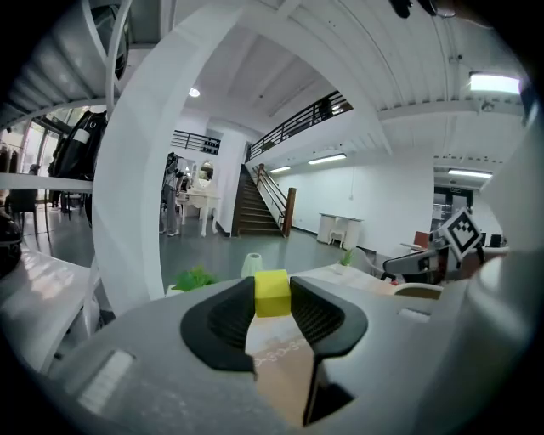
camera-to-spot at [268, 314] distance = 0.10 meters.
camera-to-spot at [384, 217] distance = 2.31 meters.
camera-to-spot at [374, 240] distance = 2.45 meters.
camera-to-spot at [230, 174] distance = 2.63 meters.
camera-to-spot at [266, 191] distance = 4.57 meters.
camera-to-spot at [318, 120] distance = 2.84 meters.
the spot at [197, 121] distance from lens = 4.55 meters.
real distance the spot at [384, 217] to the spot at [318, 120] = 2.95 meters.
